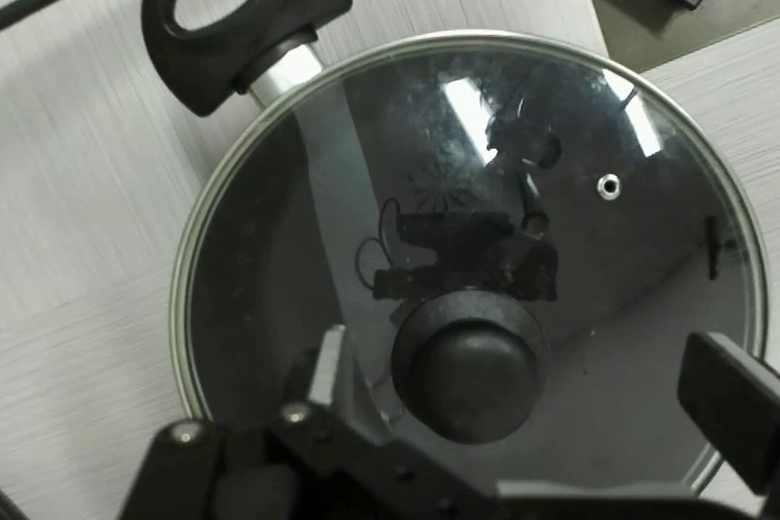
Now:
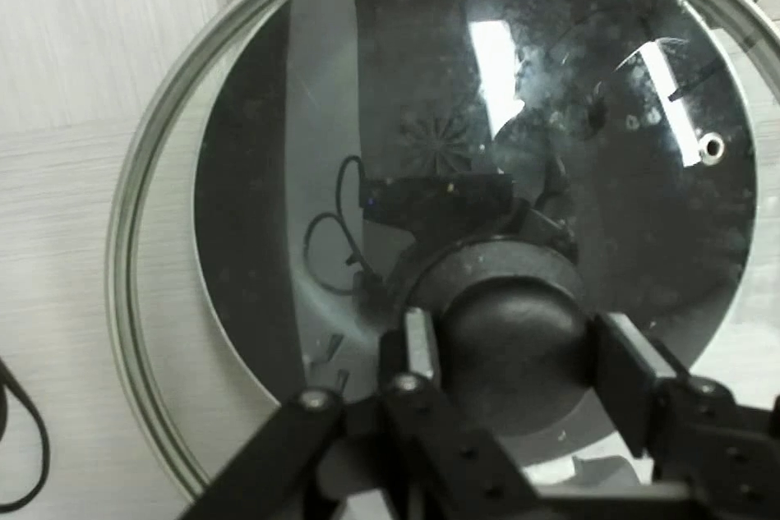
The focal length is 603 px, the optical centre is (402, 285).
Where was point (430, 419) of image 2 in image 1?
on the gripper
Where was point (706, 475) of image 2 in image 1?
on the gripper
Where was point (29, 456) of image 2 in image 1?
out of view
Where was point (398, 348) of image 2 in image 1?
moved
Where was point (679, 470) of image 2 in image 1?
on the gripper
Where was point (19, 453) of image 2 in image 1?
out of view
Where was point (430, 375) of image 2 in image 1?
on the gripper
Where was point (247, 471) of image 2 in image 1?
on the gripper
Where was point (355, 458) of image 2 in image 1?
on the gripper
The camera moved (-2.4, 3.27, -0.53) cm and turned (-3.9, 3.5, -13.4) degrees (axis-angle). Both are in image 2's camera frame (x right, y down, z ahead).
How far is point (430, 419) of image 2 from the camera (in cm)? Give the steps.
Same point in image 1: it moves with the camera, so can't triangulate
Depth: about 11.2 cm
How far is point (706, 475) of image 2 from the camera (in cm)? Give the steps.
Same point in image 1: it moves with the camera, so can't triangulate
Depth: about 9.4 cm
